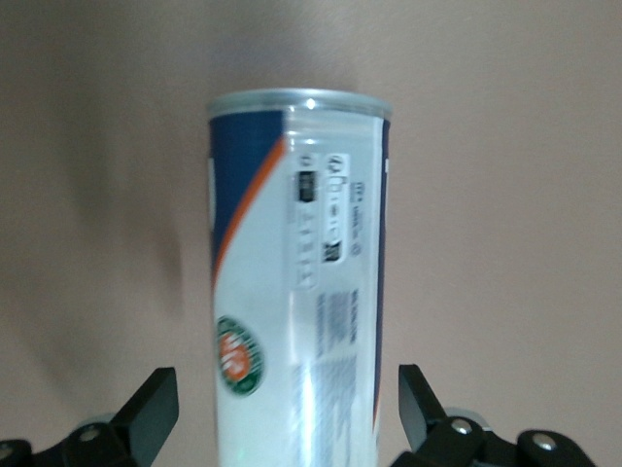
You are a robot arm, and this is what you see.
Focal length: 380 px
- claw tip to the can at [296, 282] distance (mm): 58
